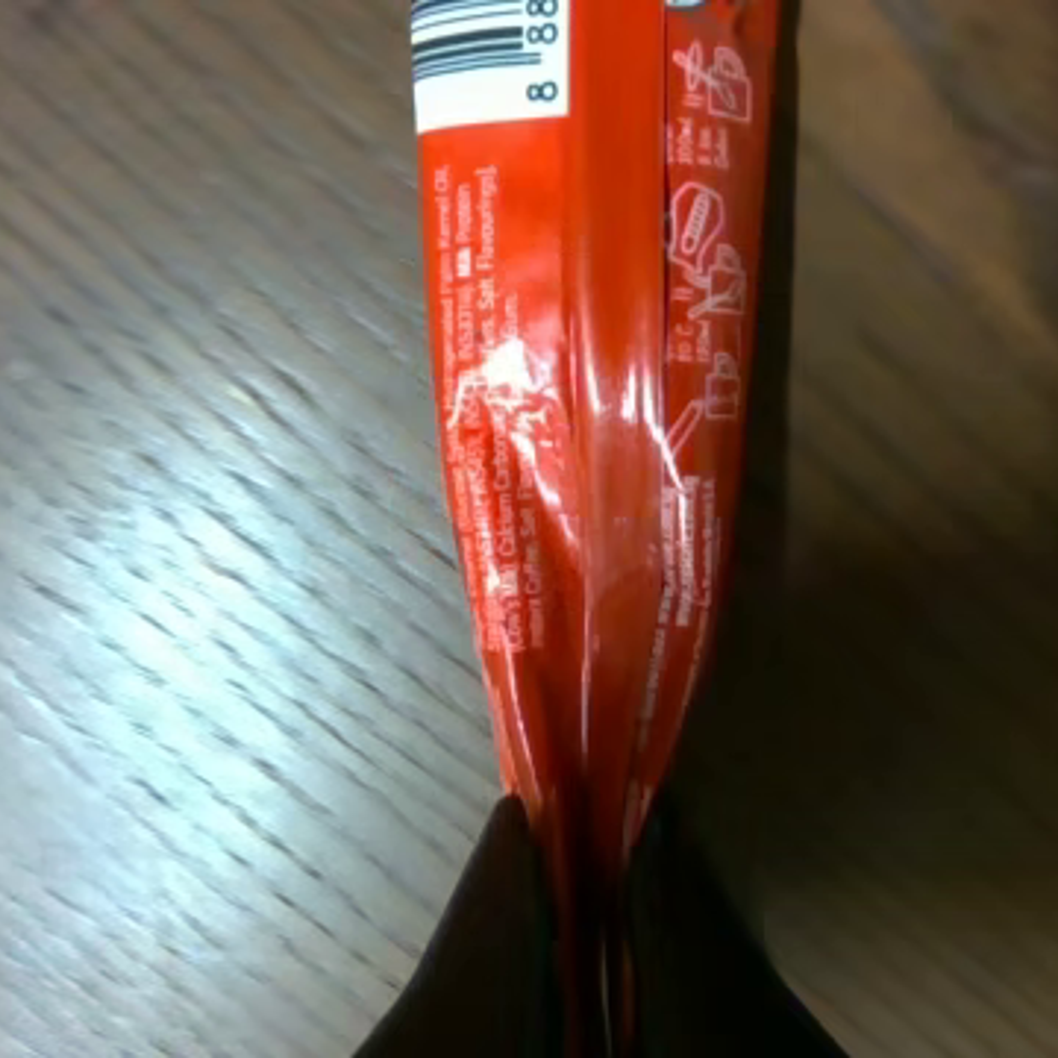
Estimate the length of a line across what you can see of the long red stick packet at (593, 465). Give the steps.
Actual span ≈ 2.5 cm
Endpoints: (445, 465), (739, 465)
Span in the image = 739 − 445 = 294 px
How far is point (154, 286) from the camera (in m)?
0.090
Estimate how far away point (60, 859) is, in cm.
10.5
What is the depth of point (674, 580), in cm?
8.1
